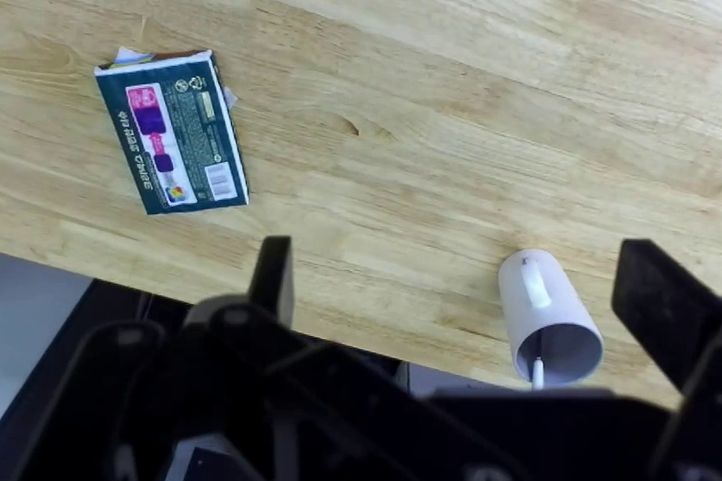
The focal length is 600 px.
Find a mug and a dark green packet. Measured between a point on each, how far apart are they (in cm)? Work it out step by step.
Mug: at (545, 292), depth ≈ 56.0 cm
Dark green packet: at (175, 139), depth ≈ 57.8 cm
Offset across the image ≈ 38.0 cm
Depth offset = 57.8 - 56.0 = 1.8 cm
Distance = √(offset across the image² + depth offset²) = √(38.0² + 1.8²) = 38.0 cm
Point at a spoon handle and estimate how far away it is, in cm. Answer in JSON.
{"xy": [539, 373], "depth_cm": 57.9}
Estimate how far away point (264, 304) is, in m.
0.125
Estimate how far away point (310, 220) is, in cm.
65.4
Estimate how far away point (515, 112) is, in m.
0.582
